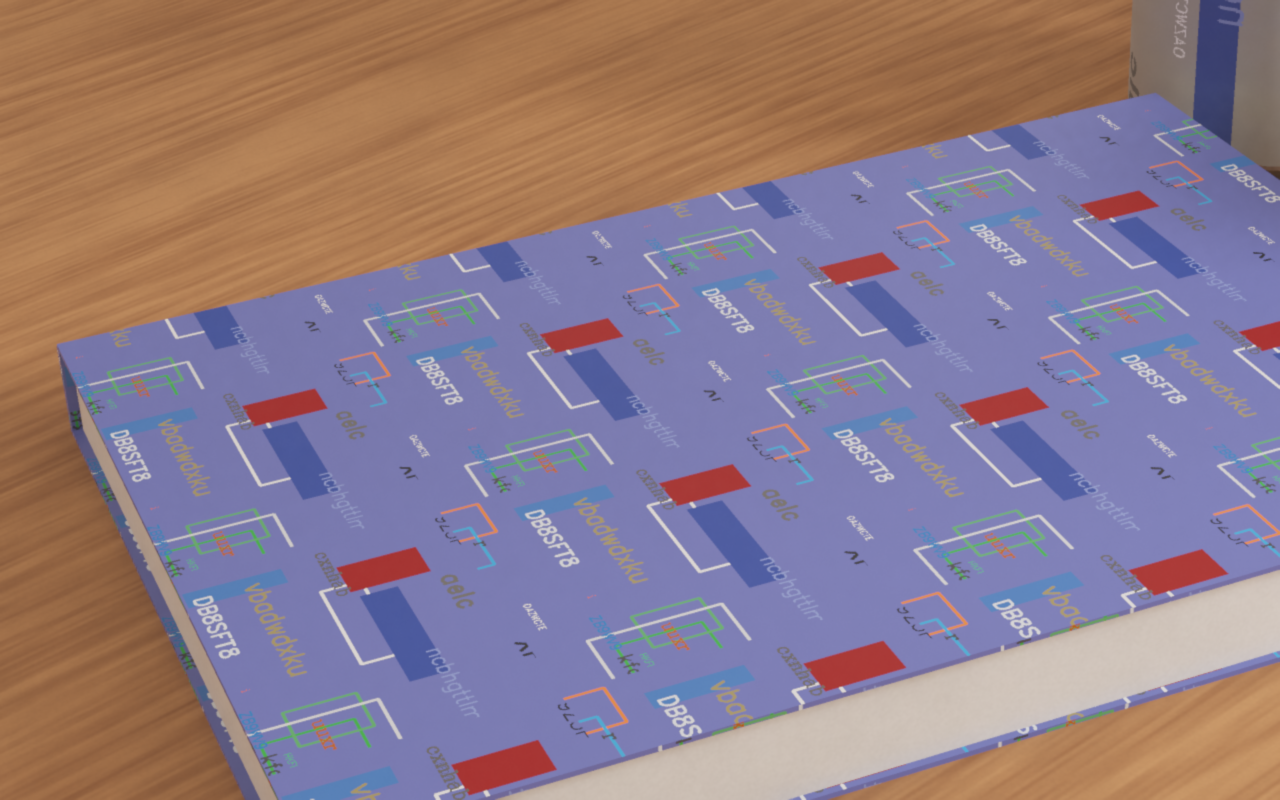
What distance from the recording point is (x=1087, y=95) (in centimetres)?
64.9

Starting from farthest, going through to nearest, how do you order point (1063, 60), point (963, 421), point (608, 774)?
point (1063, 60) > point (963, 421) > point (608, 774)

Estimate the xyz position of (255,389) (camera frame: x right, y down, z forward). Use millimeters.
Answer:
(-70, -2, 512)

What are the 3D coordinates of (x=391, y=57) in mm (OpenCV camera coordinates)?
(-60, -83, 685)

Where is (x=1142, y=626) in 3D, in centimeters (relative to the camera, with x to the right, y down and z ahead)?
(7.9, 3.6, 44.7)

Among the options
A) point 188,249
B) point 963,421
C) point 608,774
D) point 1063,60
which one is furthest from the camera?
point 1063,60

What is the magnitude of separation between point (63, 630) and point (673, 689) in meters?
0.117

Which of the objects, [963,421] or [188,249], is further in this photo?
[188,249]

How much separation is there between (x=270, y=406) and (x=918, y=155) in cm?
15.3

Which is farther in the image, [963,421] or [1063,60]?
[1063,60]

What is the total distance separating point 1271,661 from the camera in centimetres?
46.0

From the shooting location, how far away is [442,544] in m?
0.466

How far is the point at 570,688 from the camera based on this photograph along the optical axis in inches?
16.95

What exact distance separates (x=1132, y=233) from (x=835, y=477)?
0.104 metres

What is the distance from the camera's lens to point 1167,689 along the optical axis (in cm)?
45.4

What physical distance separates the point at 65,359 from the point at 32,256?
0.085m

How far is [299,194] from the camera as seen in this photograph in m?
0.624

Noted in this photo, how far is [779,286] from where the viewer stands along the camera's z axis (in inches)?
21.13

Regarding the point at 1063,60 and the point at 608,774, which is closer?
the point at 608,774

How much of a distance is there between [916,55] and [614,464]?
8.69 inches

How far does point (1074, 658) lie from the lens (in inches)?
17.50

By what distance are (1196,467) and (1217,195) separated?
10.2cm

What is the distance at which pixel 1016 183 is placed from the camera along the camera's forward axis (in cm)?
56.9
